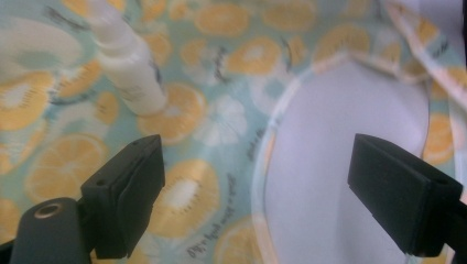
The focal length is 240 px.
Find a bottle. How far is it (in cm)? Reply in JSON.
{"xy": [130, 68], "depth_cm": 13.8}
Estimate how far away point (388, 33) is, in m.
0.18
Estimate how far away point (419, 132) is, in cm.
16.5
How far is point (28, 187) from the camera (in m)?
0.14
